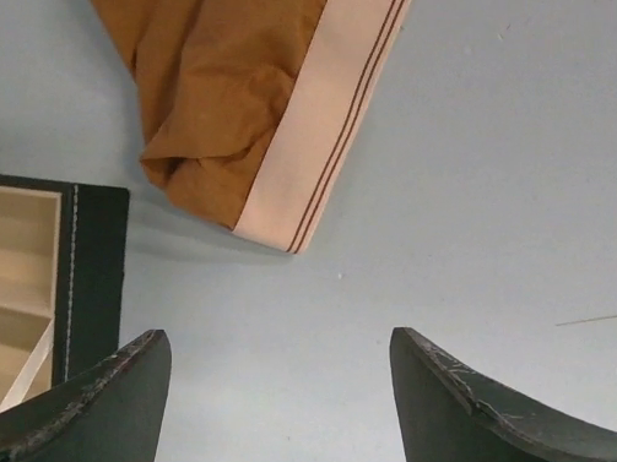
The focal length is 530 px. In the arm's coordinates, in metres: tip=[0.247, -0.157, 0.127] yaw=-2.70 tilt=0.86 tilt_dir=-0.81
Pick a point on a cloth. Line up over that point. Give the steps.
Cloth: pixel (252, 54)
Going straight down, the gripper lands at: (362, 298)
Offset right in the picture ≈ -0.043 m
Offset up in the picture ≈ 0.112 m
Picture right, in the arm's axes = (cos(yaw), sin(yaw)) = (cos(-2.70), sin(-2.70)) = (-0.904, -0.427)
Picture up, in the arm's axes = (-sin(yaw), cos(yaw)) = (0.427, -0.904)
Move = offset right × picture right + offset up × picture up = -0.043 × (-0.904, -0.427) + 0.112 × (0.427, -0.904) = (0.087, -0.083) m
New position = tip + move = (0.247, -0.157) + (0.087, -0.083) = (0.334, -0.240) m
Length of the move = √(0.087² + (-0.083)²) = 0.120 m
Lined up already (within 0.02 m)? 0.120 ≥ 0.02, so no
